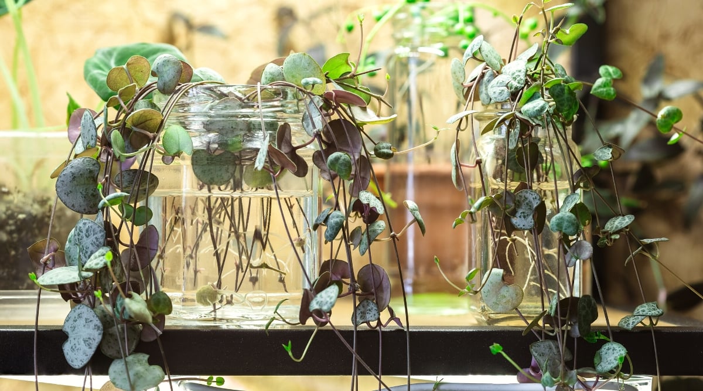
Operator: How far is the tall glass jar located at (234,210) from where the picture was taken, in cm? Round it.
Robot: about 41 centimetres
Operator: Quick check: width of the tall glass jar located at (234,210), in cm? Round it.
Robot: about 7 centimetres
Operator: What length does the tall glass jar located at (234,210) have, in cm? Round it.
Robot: about 10 centimetres
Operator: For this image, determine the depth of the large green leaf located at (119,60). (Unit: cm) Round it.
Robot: about 48 centimetres
